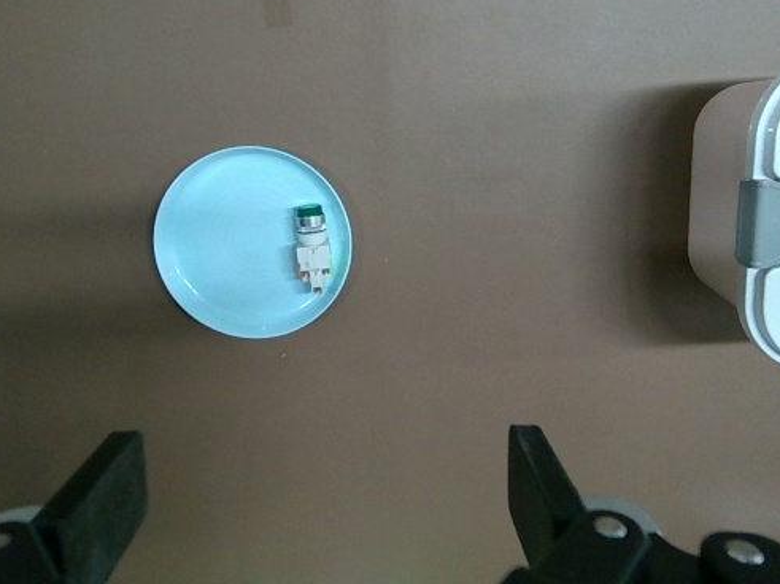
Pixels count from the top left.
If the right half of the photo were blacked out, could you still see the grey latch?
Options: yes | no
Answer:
no
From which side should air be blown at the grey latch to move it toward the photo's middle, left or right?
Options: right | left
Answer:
right
